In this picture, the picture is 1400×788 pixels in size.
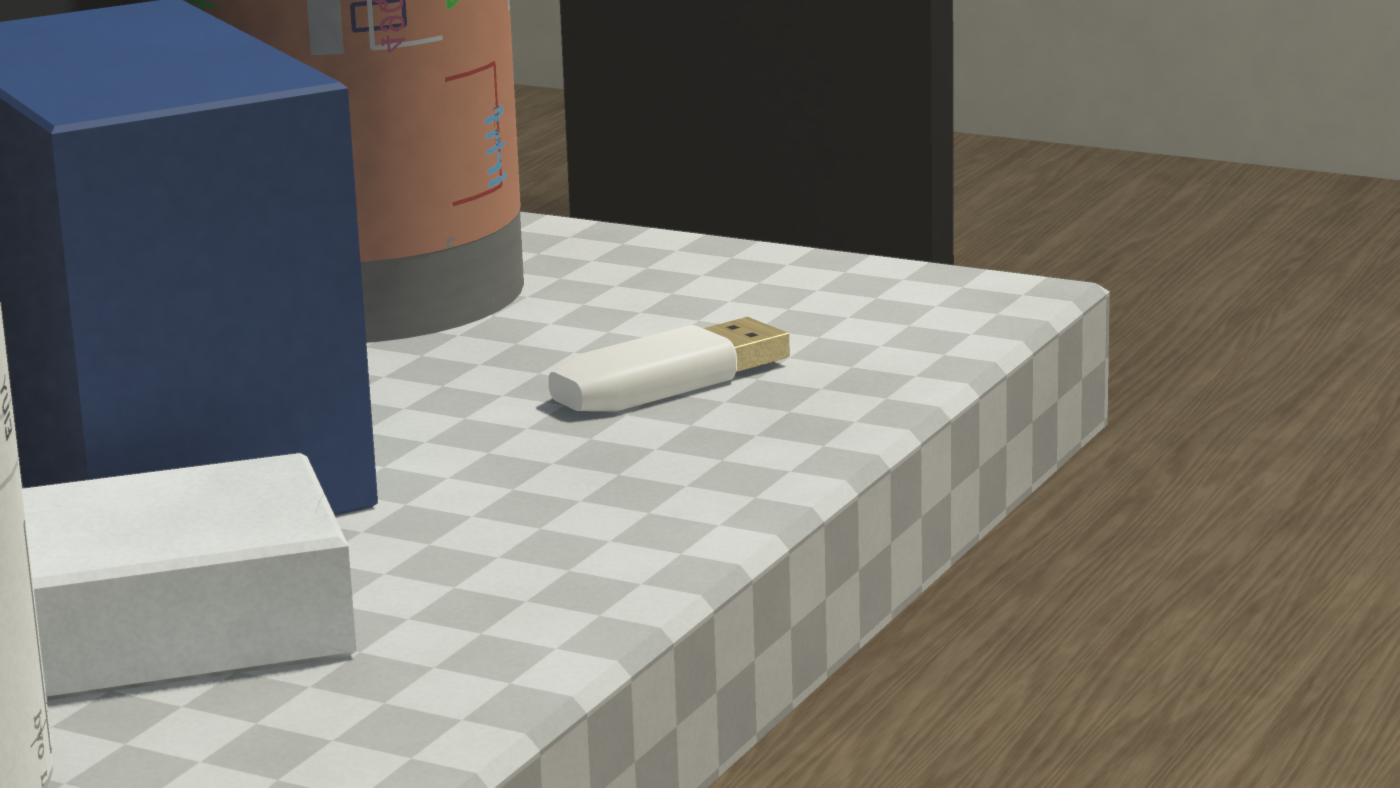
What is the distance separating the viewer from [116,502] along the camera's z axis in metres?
0.411

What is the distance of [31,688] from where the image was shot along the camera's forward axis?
0.355 m

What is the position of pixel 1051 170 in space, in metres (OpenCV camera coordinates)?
(0.425, -0.270, 3.607)

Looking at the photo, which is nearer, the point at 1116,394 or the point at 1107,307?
the point at 1107,307

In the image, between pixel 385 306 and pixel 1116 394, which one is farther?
pixel 1116 394

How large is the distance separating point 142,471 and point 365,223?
9.9cm

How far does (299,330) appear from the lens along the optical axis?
0.439 metres

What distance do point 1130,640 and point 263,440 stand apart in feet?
6.386

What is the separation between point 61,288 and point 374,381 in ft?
0.307

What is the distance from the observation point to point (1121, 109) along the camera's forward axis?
12.035 ft

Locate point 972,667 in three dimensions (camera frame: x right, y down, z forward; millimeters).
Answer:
(210, 211, 2299)

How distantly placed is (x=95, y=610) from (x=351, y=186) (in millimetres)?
80

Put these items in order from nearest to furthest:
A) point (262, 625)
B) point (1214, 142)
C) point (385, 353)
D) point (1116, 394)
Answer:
point (262, 625) < point (385, 353) < point (1116, 394) < point (1214, 142)

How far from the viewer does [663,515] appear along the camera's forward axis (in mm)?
447

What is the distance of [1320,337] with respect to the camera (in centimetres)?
300.0

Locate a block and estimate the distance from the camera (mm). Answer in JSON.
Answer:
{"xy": [178, 252], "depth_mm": 426}

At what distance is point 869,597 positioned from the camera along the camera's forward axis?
46.8 centimetres

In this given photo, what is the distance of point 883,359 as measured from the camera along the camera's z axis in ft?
1.675
